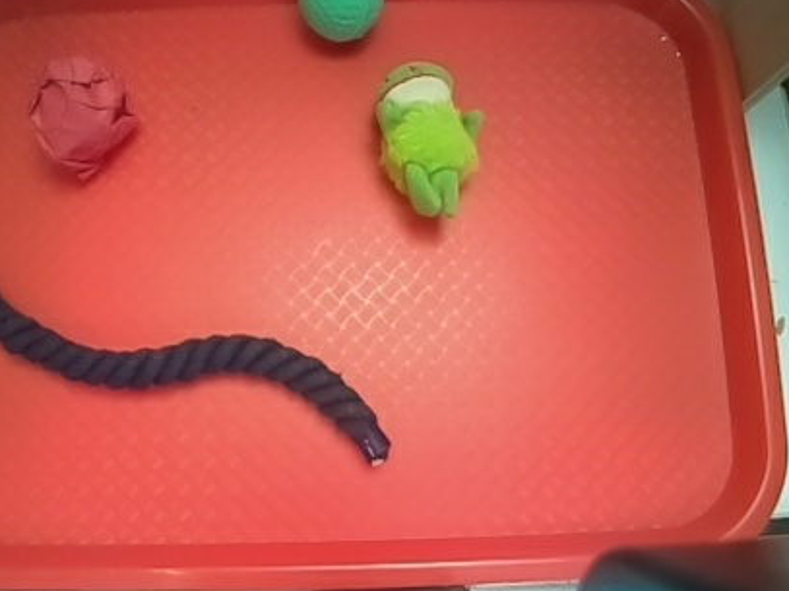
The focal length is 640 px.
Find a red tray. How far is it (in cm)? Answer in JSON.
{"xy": [720, 202], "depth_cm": 29.5}
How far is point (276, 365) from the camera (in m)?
0.278
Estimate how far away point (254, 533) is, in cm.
28.5
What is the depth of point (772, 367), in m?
0.280
